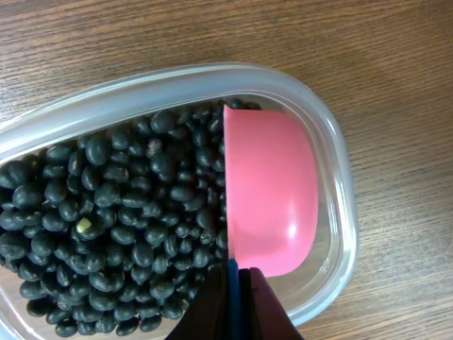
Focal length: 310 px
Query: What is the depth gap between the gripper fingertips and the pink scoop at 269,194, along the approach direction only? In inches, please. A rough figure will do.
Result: About 1 inch.
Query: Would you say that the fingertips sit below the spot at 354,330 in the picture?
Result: No.
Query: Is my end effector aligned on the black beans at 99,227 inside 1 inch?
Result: No.
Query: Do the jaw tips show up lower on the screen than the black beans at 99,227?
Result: Yes.
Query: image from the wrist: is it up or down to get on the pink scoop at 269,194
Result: Up.
